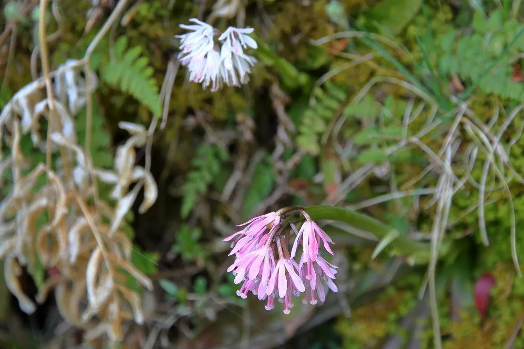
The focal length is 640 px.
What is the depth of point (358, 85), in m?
0.39
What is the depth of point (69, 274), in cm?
40.9
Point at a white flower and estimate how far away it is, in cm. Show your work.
Pixel: (215, 60)
Opposite edges: (180, 43), (253, 65)
Span in pixels = √((253 − 180)² + (65 − 43)²) = 76 px
Real span ≈ 3.6 cm
Depth = focal length × real span / span in pixels = 640 × 3.6 / 76 = 30.3 cm
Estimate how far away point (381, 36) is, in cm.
37.4
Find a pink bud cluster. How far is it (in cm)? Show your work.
Pixel: (279, 263)
Opposite edges: (223, 239), (335, 286)
Span in pixels = √((335 − 223)² + (286 − 239)²) = 121 px
Real span ≈ 4.9 cm
Depth = focal length × real span / span in pixels = 640 × 4.9 / 121 = 25.9 cm
